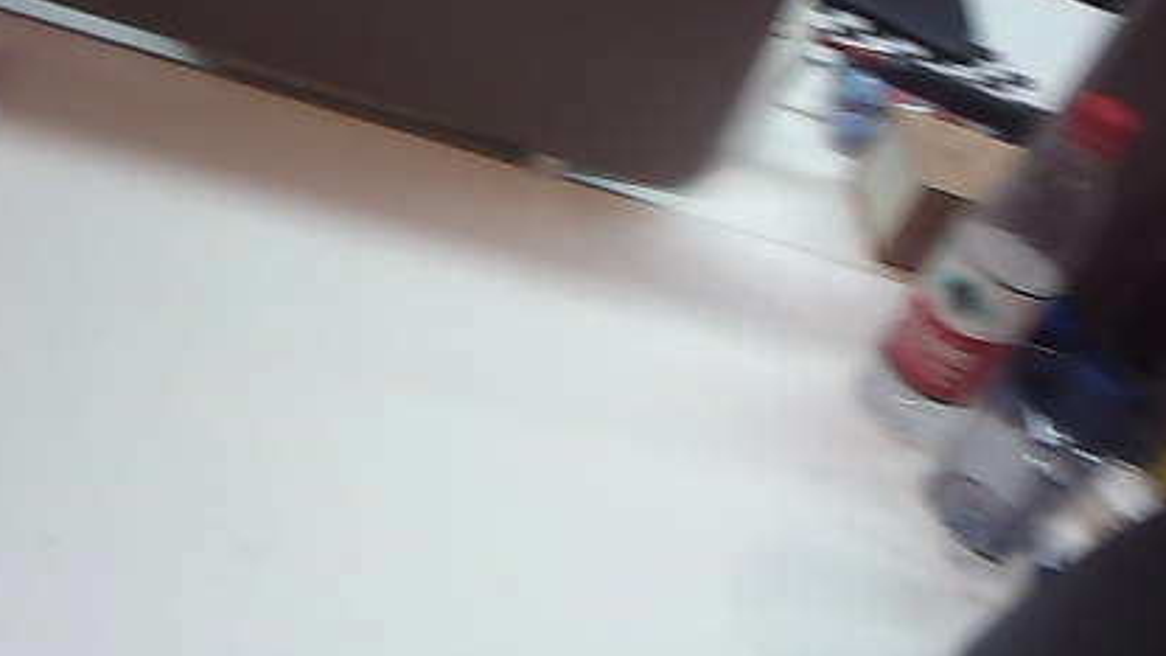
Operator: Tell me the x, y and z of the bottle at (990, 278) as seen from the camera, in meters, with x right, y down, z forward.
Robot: (0.213, -0.026, 0.742)
